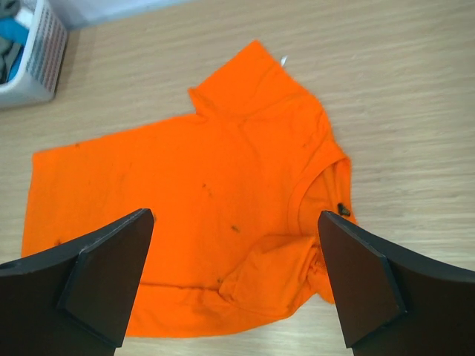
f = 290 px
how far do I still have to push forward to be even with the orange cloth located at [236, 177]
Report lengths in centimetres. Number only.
21.2

